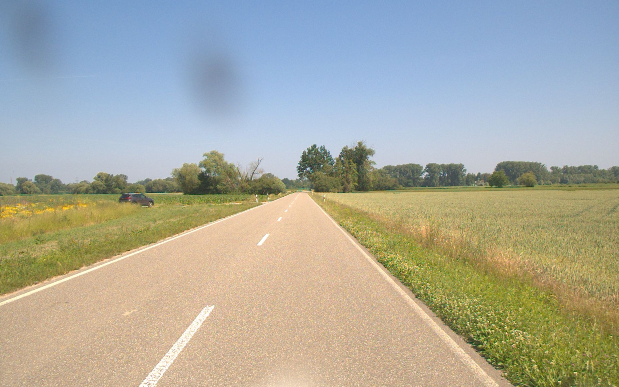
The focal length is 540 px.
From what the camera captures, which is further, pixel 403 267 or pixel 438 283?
pixel 403 267

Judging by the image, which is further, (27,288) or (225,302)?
(27,288)

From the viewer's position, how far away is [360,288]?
858 centimetres

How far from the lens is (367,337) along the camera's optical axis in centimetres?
572

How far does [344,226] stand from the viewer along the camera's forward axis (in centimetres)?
2283

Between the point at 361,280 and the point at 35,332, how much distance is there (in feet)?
17.1

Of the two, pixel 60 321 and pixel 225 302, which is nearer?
pixel 60 321

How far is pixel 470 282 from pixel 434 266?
1420mm

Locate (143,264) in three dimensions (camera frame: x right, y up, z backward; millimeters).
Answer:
(-3431, -1407, -11157)

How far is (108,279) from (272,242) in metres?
6.93

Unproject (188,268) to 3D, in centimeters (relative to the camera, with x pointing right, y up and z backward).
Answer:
(-237, -140, -1054)

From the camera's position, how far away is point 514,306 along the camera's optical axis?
642 centimetres

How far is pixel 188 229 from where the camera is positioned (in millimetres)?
20661

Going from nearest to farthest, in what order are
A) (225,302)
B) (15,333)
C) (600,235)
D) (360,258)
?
(15,333), (225,302), (360,258), (600,235)

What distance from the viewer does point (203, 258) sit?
12.2m

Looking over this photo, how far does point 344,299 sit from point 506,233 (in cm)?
1269

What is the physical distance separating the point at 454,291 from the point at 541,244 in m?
9.23

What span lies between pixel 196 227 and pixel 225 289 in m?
14.0

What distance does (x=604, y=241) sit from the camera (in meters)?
15.9

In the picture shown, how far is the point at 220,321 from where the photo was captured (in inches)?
249

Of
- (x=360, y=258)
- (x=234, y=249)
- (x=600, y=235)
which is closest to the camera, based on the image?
(x=360, y=258)

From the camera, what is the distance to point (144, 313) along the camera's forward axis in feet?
22.2

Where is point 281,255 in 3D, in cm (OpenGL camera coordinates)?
(-66, -141, -1286)
